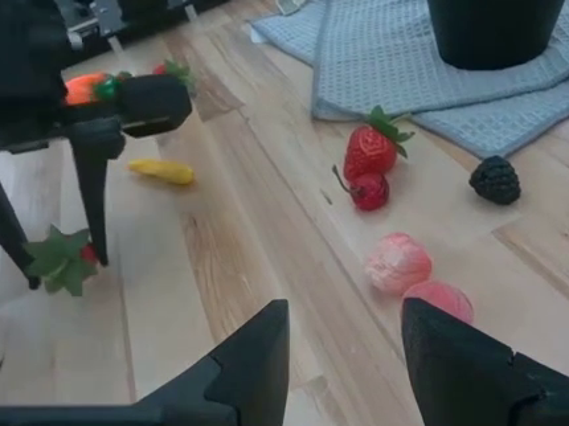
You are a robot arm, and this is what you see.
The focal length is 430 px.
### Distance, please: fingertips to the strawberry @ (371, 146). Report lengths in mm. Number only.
170

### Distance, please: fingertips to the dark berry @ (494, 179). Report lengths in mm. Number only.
158

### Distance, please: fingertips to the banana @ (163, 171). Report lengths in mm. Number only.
252

